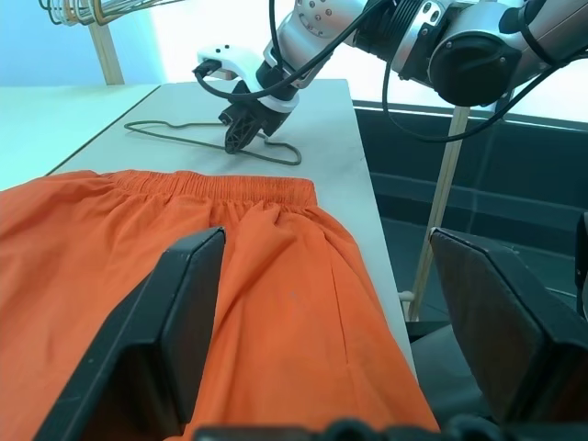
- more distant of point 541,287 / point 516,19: point 516,19
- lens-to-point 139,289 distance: 6.9 centimeters
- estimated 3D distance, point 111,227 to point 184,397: 28.3 centimeters
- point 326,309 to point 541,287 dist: 17.3 centimeters
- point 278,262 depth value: 27.3 centimeters
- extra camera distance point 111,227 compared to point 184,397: 24.6 centimeters
